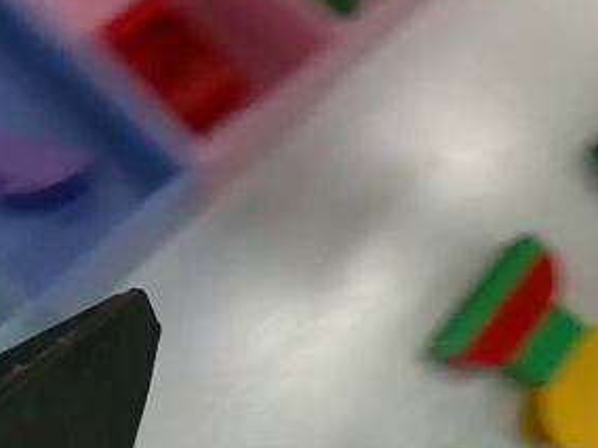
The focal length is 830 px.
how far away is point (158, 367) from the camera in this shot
13.8 inches

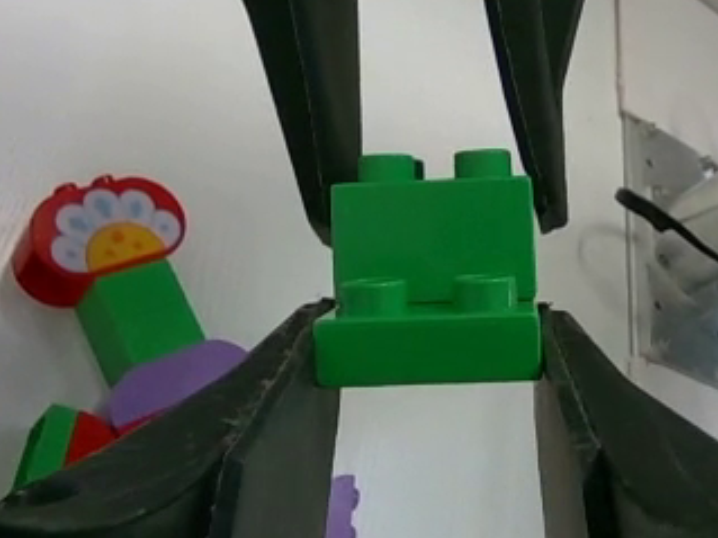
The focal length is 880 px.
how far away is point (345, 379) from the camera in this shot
5.1 inches

